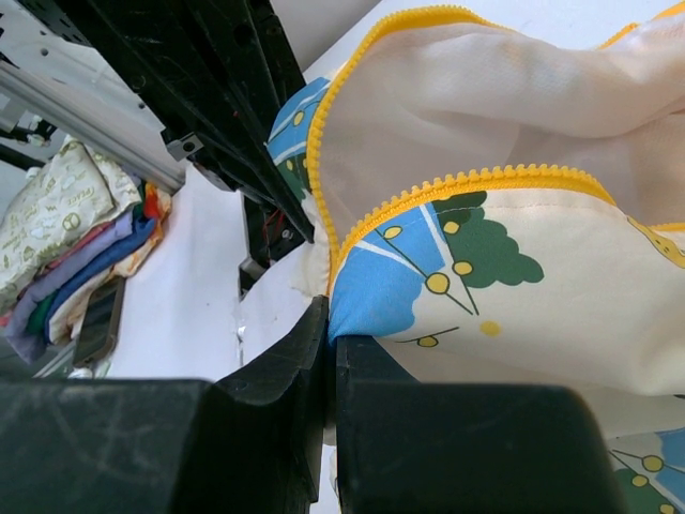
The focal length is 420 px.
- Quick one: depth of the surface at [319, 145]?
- 15.3 cm
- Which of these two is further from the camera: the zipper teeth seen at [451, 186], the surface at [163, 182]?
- the surface at [163, 182]
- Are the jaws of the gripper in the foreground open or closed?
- Closed
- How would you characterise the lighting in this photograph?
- Bright and fairly even
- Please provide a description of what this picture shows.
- A black gripper holds the corner of a cream fabric item with a yellow zipper and a blue and green printed pattern above a white surface, while a pile of folded fabrics and a dark phone-like object lie to the left.
